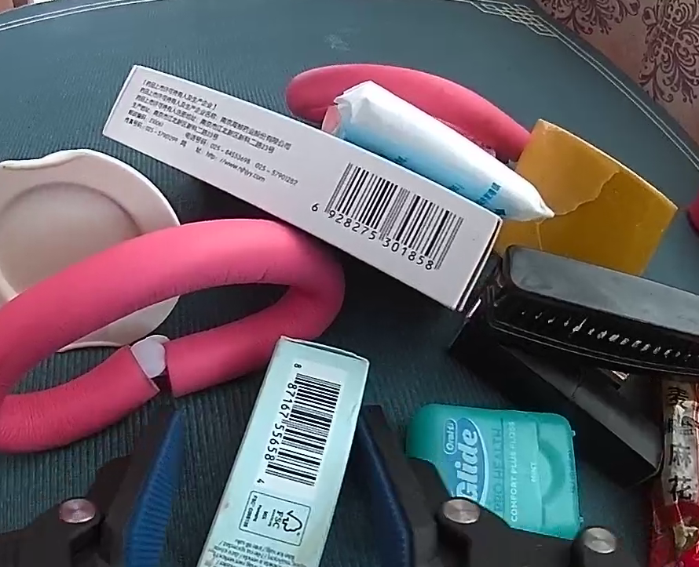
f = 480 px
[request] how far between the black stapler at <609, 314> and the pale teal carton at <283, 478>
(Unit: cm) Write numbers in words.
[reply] nine centimetres
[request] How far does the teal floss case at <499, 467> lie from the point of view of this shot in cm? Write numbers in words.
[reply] eleven centimetres
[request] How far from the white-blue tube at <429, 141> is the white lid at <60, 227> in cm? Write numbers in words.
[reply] ten centimetres
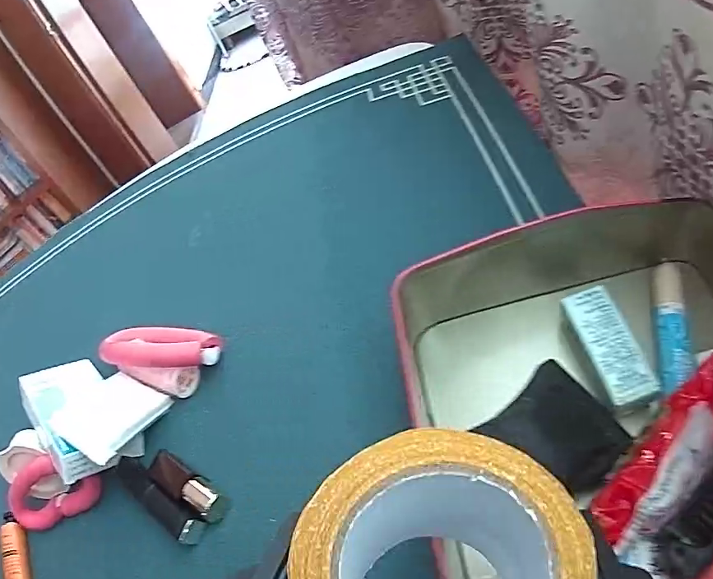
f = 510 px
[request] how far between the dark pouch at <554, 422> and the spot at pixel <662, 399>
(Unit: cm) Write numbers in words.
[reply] six centimetres
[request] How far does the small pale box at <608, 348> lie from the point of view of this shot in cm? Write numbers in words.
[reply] twenty-two centimetres
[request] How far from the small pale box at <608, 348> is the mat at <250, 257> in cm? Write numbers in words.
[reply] twenty-seven centimetres
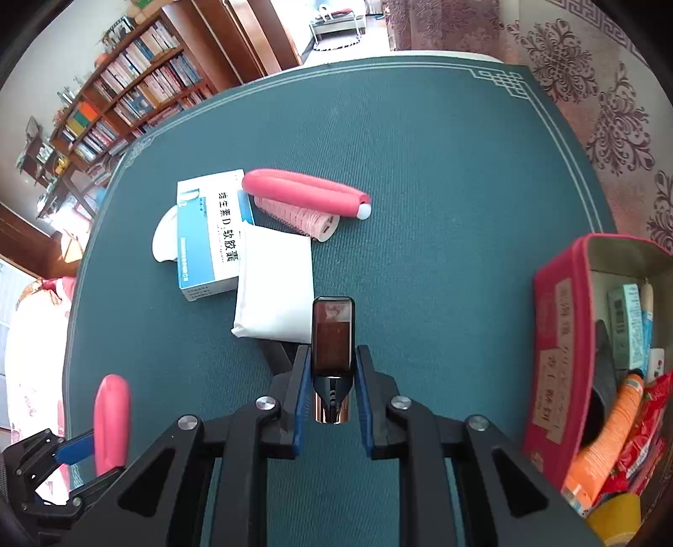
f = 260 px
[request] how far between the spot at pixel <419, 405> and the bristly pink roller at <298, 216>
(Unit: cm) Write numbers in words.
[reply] fifteen centimetres
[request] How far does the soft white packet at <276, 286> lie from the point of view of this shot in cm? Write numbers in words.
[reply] fifteen centimetres
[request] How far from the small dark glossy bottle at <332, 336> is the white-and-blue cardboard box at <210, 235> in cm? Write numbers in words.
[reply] thirteen centimetres
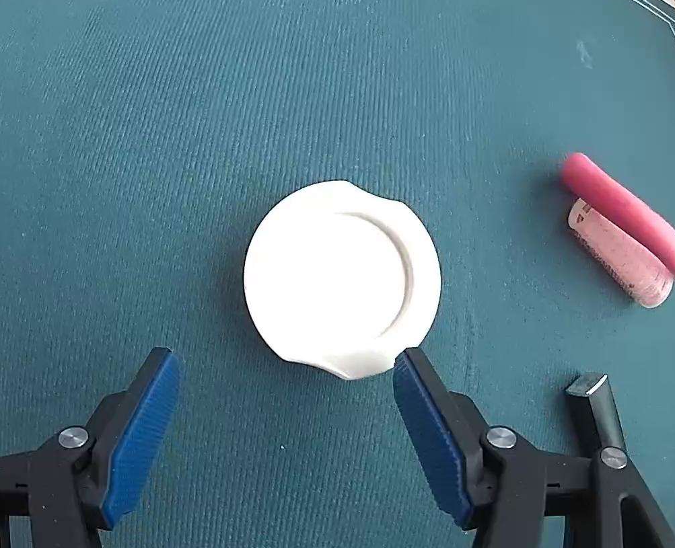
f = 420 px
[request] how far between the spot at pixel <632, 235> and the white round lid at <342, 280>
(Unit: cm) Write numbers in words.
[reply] fourteen centimetres
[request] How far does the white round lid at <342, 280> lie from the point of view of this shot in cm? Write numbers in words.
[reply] fourteen centimetres
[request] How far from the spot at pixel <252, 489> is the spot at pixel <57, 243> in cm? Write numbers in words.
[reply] twelve centimetres
